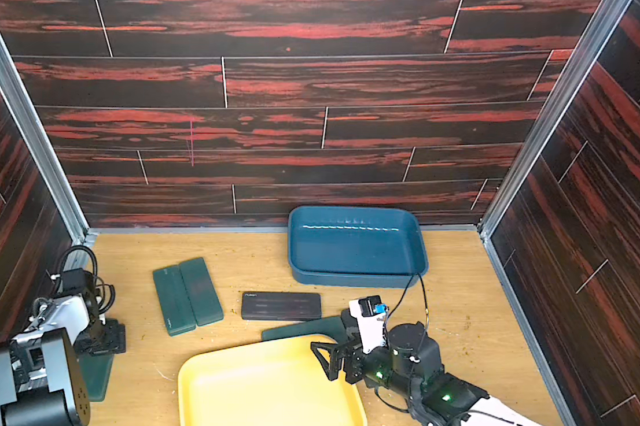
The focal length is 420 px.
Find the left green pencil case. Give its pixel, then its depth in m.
(175, 303), 1.044 m
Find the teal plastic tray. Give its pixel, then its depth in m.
(364, 248), 1.212 m
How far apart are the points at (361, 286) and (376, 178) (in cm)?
28.9
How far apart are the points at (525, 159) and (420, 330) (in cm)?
69.6
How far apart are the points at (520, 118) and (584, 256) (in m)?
0.354
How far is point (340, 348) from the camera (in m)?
0.714
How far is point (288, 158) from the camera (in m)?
1.047
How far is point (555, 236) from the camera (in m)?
0.966
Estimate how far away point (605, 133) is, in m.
0.825
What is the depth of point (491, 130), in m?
1.009
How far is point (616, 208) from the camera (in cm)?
79.9
